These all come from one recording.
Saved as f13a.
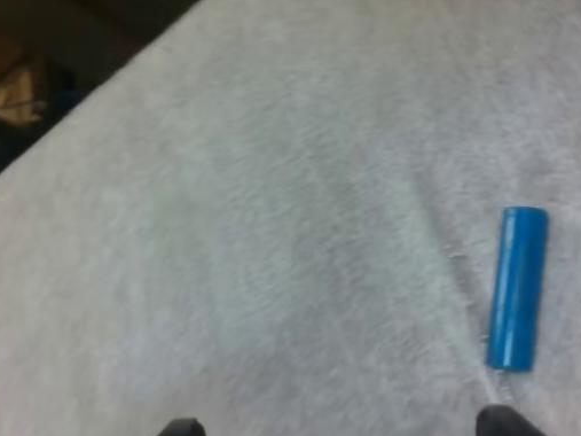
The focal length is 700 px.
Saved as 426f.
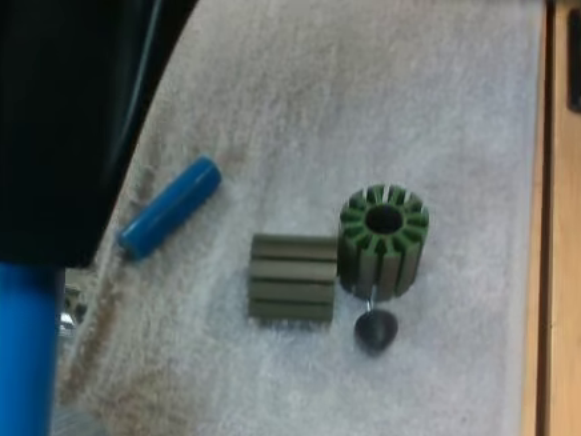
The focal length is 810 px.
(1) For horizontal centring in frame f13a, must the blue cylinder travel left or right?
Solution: left
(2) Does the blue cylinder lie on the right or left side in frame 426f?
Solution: left
